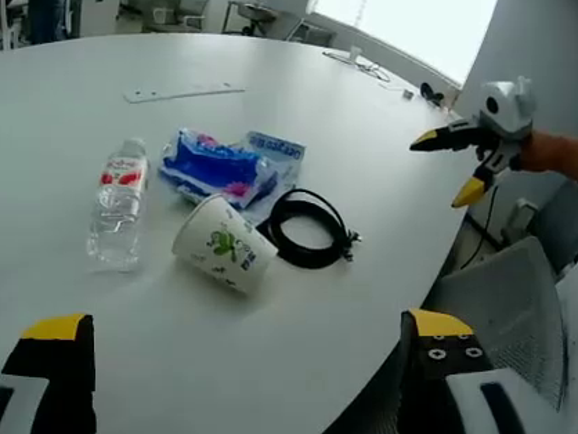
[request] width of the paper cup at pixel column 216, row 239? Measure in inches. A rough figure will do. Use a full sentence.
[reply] To grasp the paper cup at pixel column 216, row 239, the gripper must open about 3 in.
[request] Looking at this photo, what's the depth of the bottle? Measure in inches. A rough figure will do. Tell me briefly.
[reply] The bottle sits 9 in from the camera.
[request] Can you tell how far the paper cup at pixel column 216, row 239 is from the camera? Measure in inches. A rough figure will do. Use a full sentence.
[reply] Measured from the camera, the paper cup at pixel column 216, row 239 is 10 in away.
